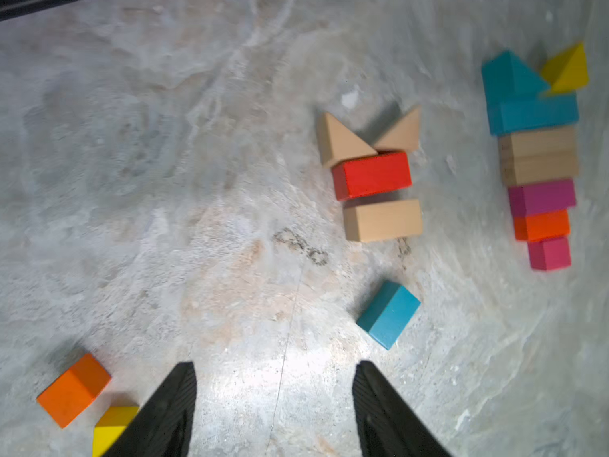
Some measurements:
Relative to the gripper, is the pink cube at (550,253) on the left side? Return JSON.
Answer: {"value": false}
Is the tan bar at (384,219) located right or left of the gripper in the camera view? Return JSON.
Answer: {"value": "right"}
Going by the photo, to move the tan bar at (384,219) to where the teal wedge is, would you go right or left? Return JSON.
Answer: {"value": "right"}
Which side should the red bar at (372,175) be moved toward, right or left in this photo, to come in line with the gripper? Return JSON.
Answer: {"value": "left"}
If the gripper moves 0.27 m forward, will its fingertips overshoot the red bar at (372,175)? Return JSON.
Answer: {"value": true}
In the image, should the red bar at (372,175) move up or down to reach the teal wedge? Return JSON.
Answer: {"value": "up"}
